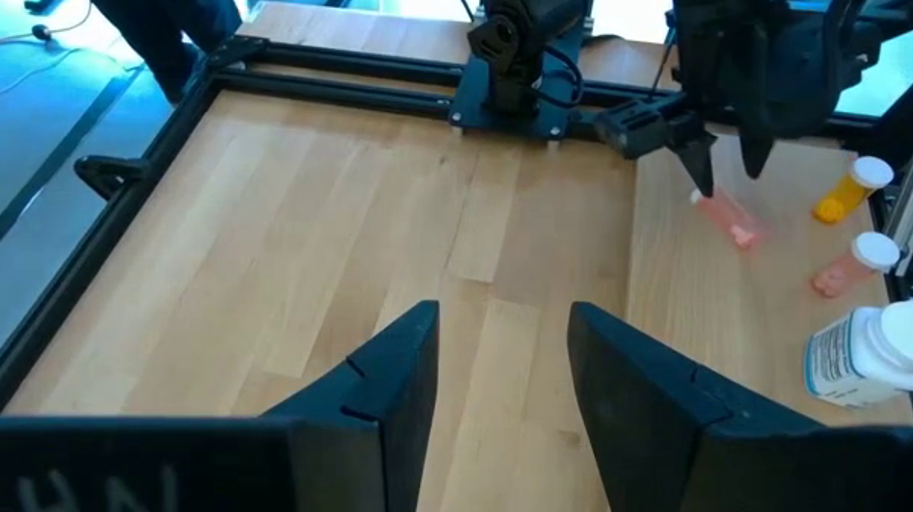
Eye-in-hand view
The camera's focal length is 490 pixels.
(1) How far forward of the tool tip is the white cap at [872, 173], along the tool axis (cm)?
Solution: 26.9 cm
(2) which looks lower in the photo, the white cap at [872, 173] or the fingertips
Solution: the fingertips
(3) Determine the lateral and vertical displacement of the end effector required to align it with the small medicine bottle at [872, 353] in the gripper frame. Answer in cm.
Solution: 24.2 cm to the right, then 11.0 cm down
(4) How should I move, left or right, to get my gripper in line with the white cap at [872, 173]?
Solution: right
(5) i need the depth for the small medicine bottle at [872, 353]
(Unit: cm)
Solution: 29.7 cm
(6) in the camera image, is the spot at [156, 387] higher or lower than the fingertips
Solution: lower
